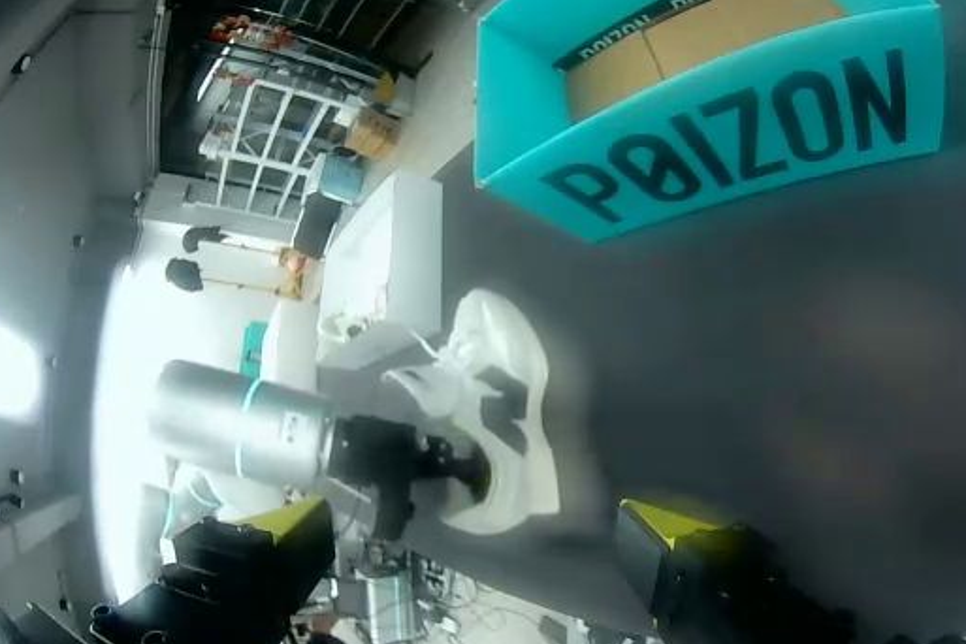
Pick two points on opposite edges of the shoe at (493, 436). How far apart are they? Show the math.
Actual span ≈ 22.6 cm
Edges: (451, 332), (527, 517)
Apparent span = √((527 - 451)² + (517 - 332)²) = 200 px
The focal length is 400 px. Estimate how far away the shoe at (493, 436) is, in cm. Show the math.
Depth = focal length · actual span / apparent span = 400 · 22.6 / 200 = 45.2 cm
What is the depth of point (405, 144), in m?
2.795
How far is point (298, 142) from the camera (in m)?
3.466
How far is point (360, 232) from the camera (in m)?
0.801
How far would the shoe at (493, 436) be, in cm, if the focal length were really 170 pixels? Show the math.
Depth = focal length · actual span / apparent span = 170 · 22.6 / 200 = 19.2 cm
